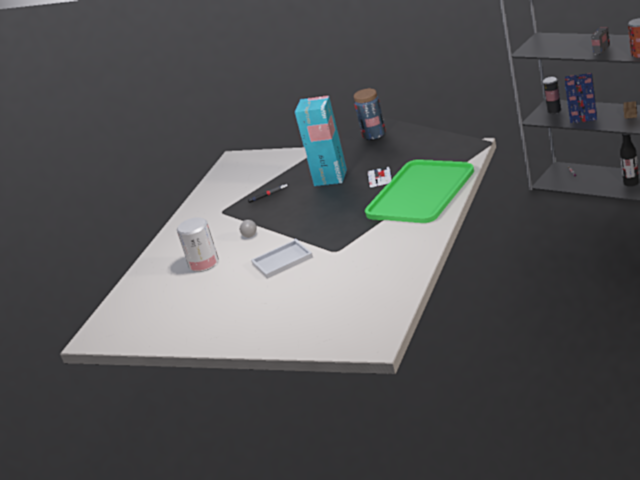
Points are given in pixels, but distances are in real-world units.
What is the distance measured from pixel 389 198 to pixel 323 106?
0.921 ft

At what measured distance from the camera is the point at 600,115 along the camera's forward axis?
14.431 ft

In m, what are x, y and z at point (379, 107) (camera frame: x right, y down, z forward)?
(0.158, -0.352, 3.134)

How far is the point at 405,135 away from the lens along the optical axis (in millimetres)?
3145

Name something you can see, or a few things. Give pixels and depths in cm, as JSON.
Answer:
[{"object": "tray", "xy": [420, 191], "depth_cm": 285.2}]

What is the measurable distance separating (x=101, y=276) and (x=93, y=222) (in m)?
0.516

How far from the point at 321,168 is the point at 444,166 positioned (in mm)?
309

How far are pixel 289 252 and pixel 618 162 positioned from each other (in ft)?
7.570

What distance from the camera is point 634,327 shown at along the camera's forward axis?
3.729m

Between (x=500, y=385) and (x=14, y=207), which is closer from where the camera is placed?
(x=500, y=385)

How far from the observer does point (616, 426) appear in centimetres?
335.7

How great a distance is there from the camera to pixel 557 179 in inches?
182.40

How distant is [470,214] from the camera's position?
456.8 centimetres

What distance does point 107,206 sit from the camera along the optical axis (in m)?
5.372

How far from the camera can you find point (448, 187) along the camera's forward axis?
9.309 ft

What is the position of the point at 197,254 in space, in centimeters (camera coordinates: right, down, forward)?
(-28.5, 3.4, 273.9)

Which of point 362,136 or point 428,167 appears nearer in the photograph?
point 428,167

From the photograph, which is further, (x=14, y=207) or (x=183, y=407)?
(x=14, y=207)
